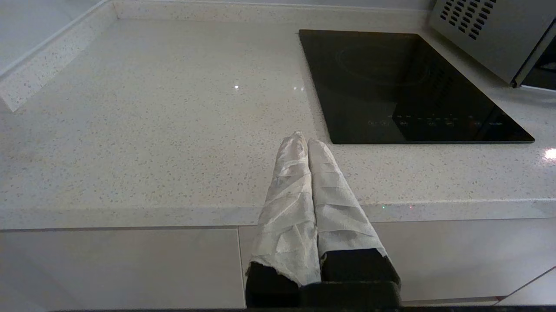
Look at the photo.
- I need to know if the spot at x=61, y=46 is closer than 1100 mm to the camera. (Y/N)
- Y.
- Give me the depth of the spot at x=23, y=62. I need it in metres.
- It's about 0.416 m away.
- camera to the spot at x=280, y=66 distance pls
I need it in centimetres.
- Close to 53.8 cm.
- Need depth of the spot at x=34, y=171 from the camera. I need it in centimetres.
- The camera is 31.4 cm from the spot at x=34, y=171.
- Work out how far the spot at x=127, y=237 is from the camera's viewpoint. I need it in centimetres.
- 31.0 cm from the camera.
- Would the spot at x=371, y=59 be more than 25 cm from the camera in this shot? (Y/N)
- Y.
